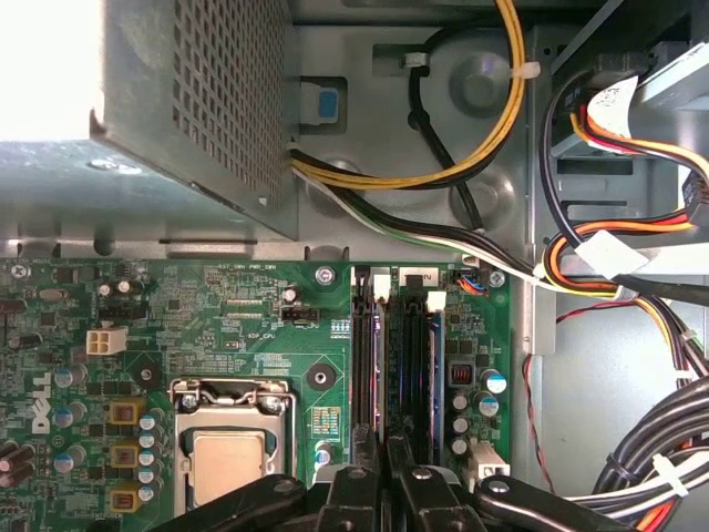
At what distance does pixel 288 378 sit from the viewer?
0.187 meters

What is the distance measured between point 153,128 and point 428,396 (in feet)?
0.468

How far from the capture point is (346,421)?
185mm

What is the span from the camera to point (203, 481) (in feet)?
0.595

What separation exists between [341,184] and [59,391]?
151mm

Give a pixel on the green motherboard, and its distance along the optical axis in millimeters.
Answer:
(222, 321), 188 millimeters

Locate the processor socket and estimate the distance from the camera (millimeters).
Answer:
[226,456], 181 millimeters

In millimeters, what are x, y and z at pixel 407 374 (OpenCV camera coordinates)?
(21, 40, 174)

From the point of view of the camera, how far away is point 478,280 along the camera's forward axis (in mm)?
184

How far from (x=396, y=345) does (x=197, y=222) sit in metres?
0.090

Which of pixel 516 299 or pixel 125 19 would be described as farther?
pixel 516 299

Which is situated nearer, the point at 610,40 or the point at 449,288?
the point at 610,40

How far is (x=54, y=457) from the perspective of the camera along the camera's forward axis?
0.187 meters

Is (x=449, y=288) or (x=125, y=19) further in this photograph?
(x=449, y=288)

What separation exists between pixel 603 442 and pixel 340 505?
0.168 metres

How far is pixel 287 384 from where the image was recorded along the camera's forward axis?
0.186m

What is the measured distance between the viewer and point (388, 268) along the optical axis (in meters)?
0.185

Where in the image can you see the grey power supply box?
(187, 111)

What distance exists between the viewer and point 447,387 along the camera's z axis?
179 mm

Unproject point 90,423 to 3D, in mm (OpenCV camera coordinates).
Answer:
(-113, 65, 187)
